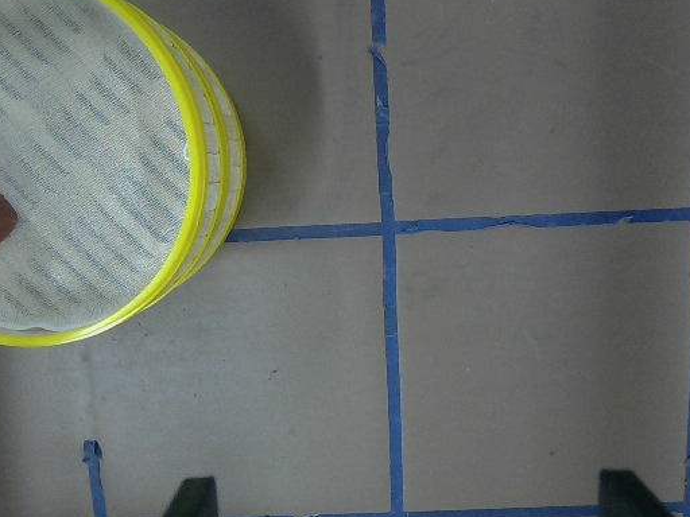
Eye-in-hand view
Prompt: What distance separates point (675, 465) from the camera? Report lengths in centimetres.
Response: I'd say 49.1 centimetres.

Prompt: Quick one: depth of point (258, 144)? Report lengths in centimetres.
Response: Around 46.5 centimetres.

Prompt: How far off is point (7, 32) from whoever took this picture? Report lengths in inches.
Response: About 14.7 inches.

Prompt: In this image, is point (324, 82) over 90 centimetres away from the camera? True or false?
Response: false

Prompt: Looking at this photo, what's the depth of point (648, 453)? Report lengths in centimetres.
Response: Estimated at 49.0 centimetres.

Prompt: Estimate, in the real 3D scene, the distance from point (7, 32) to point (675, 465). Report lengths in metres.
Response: Just about 0.562 metres.

